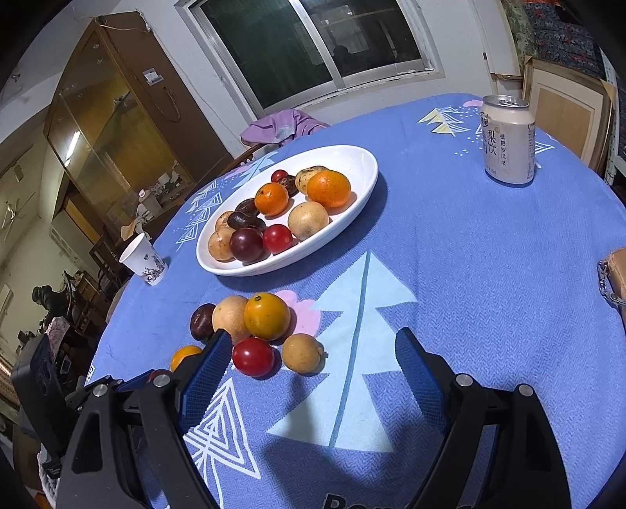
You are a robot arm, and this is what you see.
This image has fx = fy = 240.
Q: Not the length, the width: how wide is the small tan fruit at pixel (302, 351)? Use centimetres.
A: I'd put it at 2.7 cm.
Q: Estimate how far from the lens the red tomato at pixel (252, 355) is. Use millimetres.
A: Somewhere near 163 mm.
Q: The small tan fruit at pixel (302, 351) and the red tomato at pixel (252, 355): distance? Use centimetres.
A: Around 3.9 cm.
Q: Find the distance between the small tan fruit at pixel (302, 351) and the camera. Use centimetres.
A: Roughly 15.3 cm from the viewpoint.
